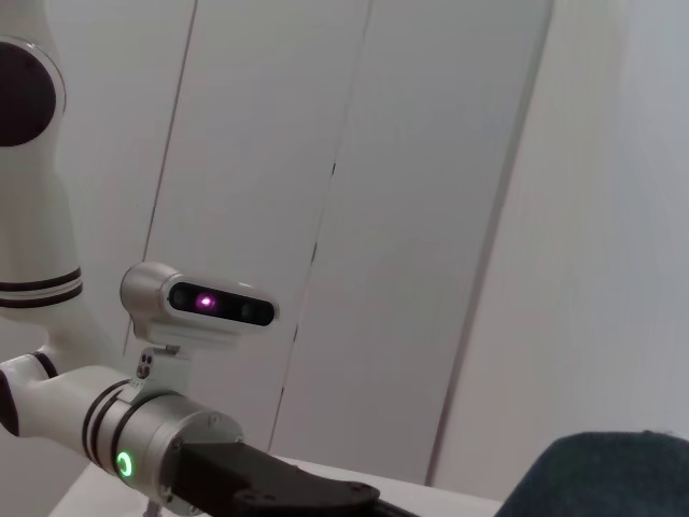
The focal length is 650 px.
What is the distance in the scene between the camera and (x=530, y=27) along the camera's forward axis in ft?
4.668

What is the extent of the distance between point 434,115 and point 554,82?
267 mm

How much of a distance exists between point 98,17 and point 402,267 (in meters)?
0.849

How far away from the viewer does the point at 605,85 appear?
105.6cm

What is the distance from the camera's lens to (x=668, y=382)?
743 millimetres

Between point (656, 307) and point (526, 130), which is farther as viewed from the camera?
point (526, 130)

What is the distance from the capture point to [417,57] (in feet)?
4.698

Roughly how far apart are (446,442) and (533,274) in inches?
19.31

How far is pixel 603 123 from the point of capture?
1034 mm

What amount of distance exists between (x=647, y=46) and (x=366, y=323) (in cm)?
79.8

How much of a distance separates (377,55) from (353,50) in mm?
53

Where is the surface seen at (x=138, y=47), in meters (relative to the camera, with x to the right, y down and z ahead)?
(-0.461, -0.460, 1.418)

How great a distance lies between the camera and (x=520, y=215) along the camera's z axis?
4.281 ft

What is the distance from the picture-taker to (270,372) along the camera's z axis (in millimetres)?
1485

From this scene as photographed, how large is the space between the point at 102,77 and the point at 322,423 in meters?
0.906

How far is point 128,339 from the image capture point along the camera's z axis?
1.474 meters

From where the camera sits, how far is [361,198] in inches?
57.22

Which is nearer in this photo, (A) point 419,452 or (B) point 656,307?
(B) point 656,307

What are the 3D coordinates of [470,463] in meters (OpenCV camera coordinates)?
(0.232, 0.395, 1.279)

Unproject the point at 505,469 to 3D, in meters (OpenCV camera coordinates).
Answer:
(0.261, 0.353, 1.116)
